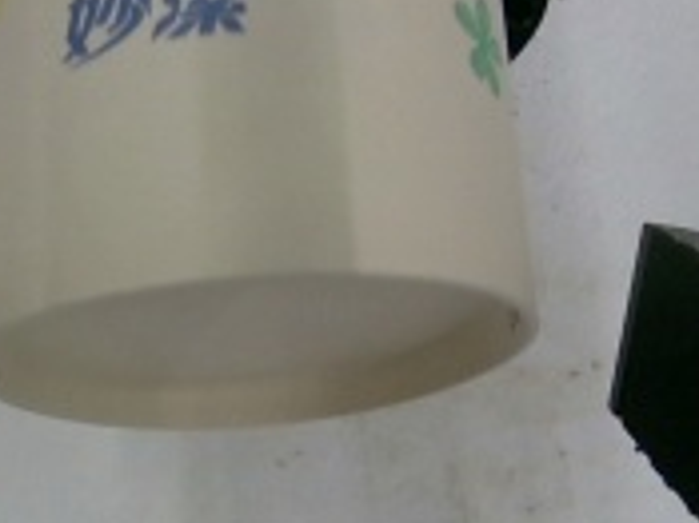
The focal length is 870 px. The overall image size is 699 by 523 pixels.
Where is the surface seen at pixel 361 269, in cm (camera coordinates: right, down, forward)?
(0.1, 0.1, 6.9)

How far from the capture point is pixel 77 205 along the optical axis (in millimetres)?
76

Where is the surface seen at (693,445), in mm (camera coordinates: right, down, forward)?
(36, 20, 97)

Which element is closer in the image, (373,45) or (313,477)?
(373,45)

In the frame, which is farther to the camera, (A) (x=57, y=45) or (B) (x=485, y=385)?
(B) (x=485, y=385)

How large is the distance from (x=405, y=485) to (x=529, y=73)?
12.1 centimetres

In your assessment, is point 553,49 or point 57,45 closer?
point 57,45

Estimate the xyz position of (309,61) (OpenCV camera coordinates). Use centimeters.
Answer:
(-0.3, -1.6, 7.0)

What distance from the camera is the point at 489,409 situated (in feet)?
0.744

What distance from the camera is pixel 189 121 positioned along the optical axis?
2.69 inches

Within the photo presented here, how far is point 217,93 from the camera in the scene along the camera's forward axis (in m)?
0.069

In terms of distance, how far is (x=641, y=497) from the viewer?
229 mm

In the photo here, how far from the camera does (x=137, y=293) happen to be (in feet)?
0.246

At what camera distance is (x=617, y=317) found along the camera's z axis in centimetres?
24.2

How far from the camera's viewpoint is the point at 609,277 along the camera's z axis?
0.803 ft

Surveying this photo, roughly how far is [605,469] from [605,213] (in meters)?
0.069

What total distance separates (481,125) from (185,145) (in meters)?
0.032

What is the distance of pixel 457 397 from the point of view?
0.225 m

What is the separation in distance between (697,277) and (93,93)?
6.3cm

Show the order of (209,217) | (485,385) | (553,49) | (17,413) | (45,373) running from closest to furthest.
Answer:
(209,217) < (45,373) < (17,413) < (485,385) < (553,49)

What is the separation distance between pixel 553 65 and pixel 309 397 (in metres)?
0.176

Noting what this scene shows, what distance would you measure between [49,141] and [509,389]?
0.561ft

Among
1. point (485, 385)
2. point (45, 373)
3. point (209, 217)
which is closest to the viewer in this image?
point (209, 217)
